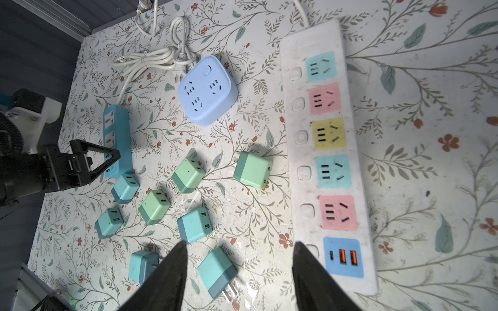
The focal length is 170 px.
Cropping slivers off the image's lower edge, which object is lost sooner, the blue cube at x=109, y=221 or the light-blue cube socket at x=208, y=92?
Answer:
The blue cube.
Consider two statements: the blue cube at x=109, y=221 is to the right of the light-blue cube socket, and the blue cube at x=109, y=221 is to the left of the light-blue cube socket. Which statement fails, the second claim or the first claim?
Answer:
The first claim.
Would the claim 'the light-blue cube socket sits to the left of the blue cube at x=109, y=221 from the camera's view' be accurate?
Answer:
No.
Starting a slow upward pan at the bottom of the picture, which would a viewer see before the other: the blue cube at x=109, y=221 or the light-blue cube socket?
Answer:
The blue cube.
Is it false that the blue cube at x=109, y=221 is closer to the camera than the long white plastic power strip?
Answer:
Yes.
With only the camera's flash lighting them and equally reflective surfaces, which should I tell someone will look dimmer, the blue cube at x=109, y=221 or the long white plastic power strip?
Answer:
The blue cube.
